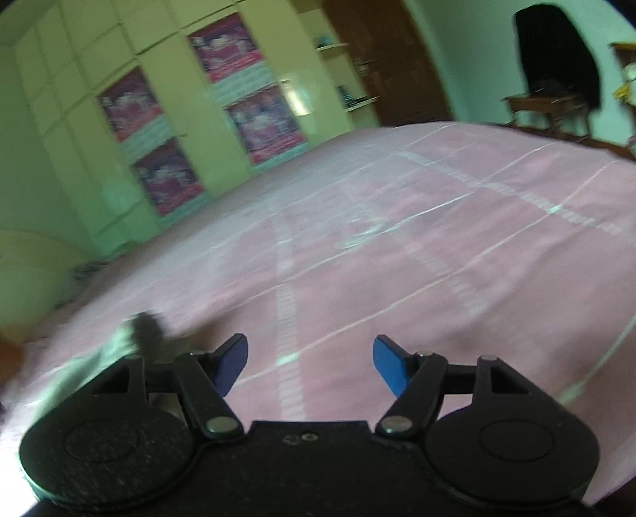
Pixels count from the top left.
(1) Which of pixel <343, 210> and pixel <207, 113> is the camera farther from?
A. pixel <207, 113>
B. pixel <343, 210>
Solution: A. pixel <207, 113>
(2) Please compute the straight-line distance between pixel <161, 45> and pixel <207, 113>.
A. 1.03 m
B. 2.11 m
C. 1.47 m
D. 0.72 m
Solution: D. 0.72 m
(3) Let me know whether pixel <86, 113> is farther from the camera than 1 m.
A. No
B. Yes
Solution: B. Yes
